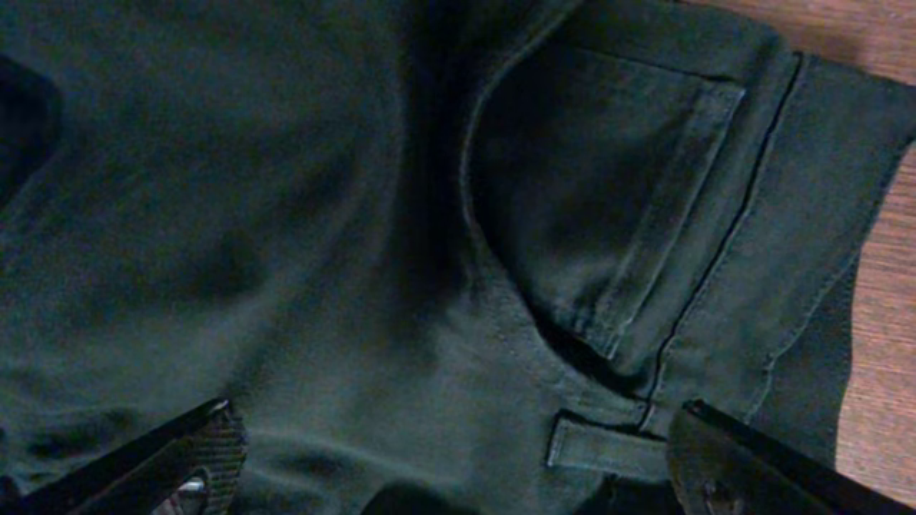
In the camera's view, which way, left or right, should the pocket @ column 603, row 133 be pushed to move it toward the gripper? left
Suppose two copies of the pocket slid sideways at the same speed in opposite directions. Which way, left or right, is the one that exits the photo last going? left
